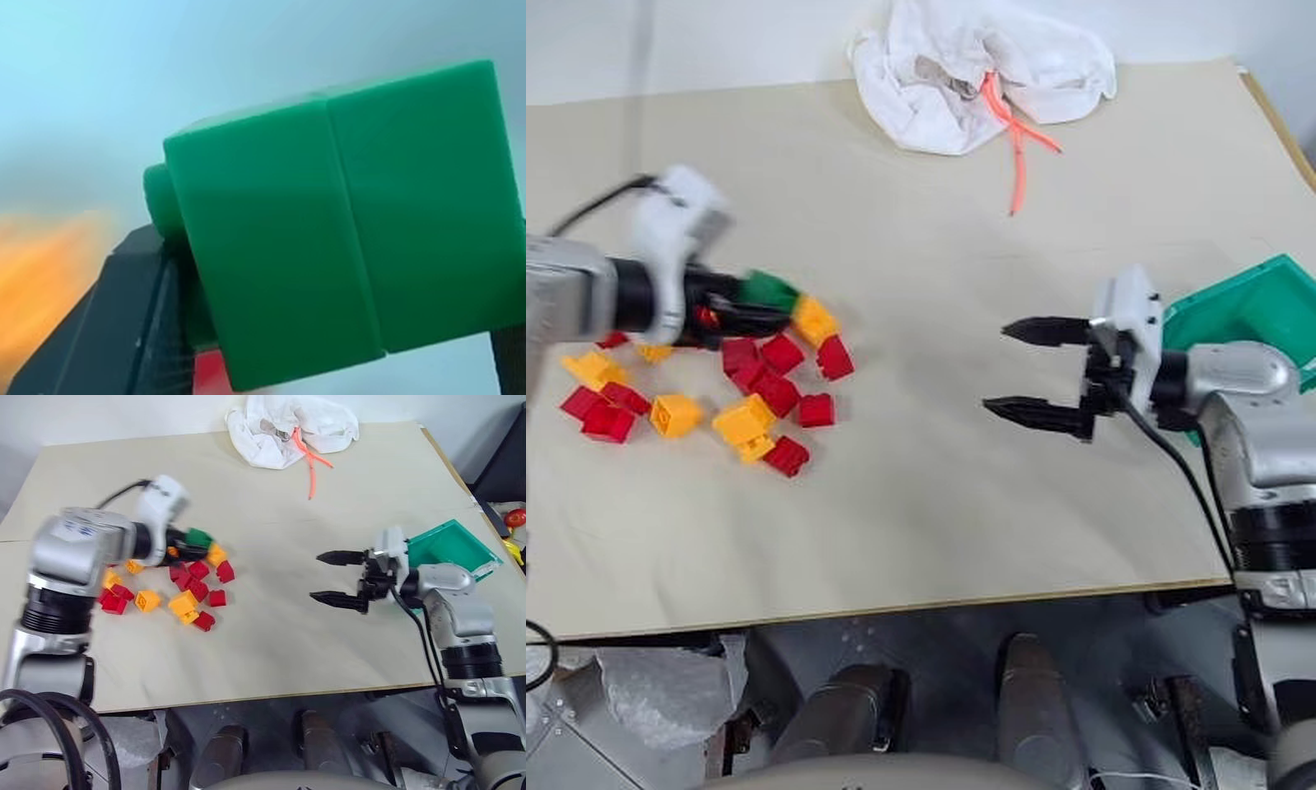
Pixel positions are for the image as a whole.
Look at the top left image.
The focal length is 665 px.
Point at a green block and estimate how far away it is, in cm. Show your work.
Pixel: (342, 220)
Edges: (195, 264), (516, 190)
Span in the image = √((516 − 195)² + (264 − 190)²) = 329 px
True span ≈ 3.9 cm
Depth = focal length × true span ÷ span in the image = 665 × 3.9 ÷ 329 = 7.9 cm
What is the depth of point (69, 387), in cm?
6.3
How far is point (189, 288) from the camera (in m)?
0.084
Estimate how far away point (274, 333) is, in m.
0.081
